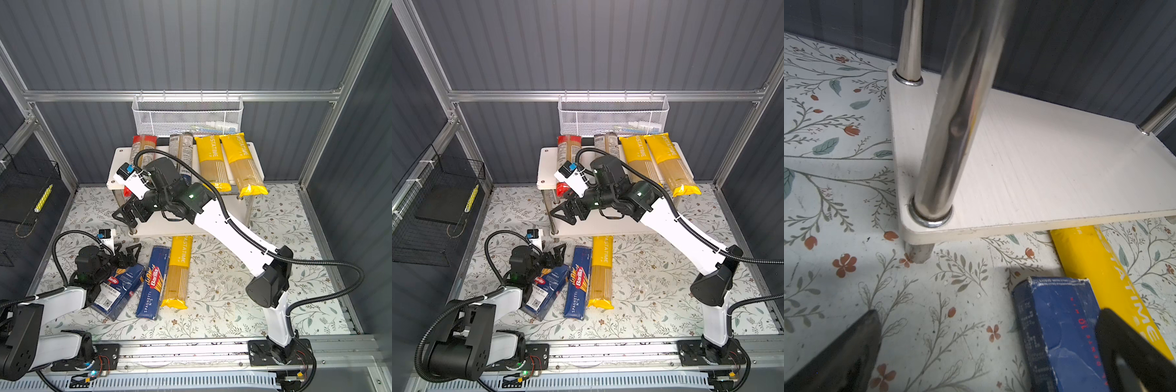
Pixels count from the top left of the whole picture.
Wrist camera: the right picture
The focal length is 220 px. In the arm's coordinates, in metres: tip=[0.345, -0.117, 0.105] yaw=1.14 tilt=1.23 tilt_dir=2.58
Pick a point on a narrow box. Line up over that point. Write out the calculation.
Narrow box: at (1057, 332)
Spot straight below the gripper: (940, 360)
Gap right in the image ≈ 0.078 m
Gap up in the image ≈ 0.015 m
Image right, in the arm's axes = (cos(yaw), sin(yaw)) = (cos(1.14), sin(1.14)) = (0.418, 0.909)
Image up, in the arm's axes = (-sin(yaw), cos(yaw)) = (-0.909, 0.418)
Move = gap right · image right + gap up · image up = 0.078 · (0.418, 0.909) + 0.015 · (-0.909, 0.418) = (0.019, 0.077) m
New position = tip + move = (0.345, -0.117) + (0.019, 0.077) = (0.364, -0.040) m
Distance to move = √(0.019² + 0.077²) = 0.079 m
Lined up before moving (within 0.02 m)? 0.079 ≥ 0.02, so no
